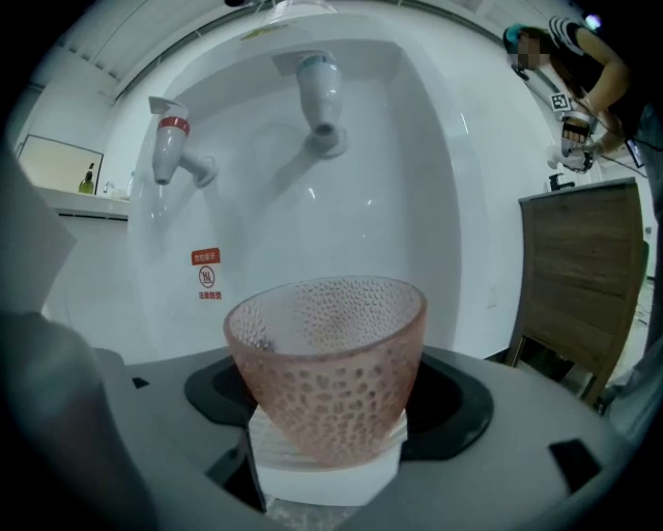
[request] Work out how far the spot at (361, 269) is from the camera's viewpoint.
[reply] 0.098 m
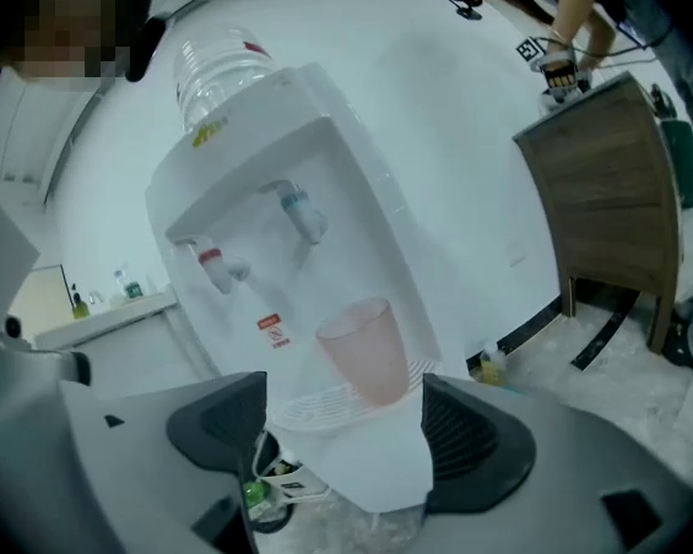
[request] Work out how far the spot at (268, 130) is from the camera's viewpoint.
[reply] 0.153 m
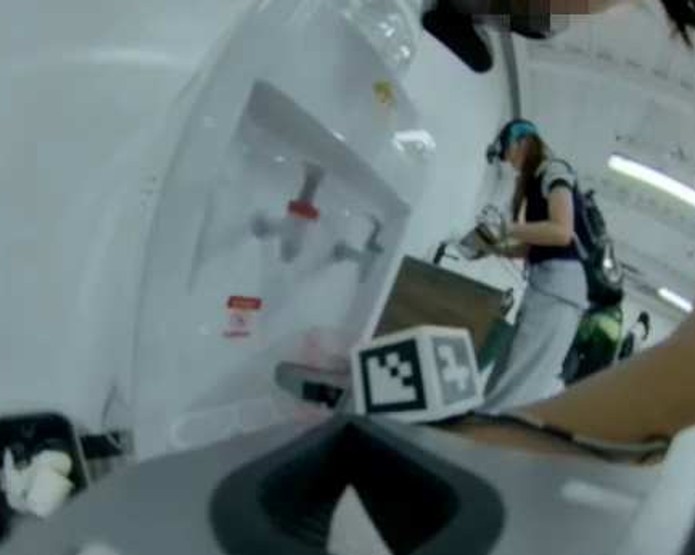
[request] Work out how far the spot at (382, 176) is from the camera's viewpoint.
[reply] 0.246 m
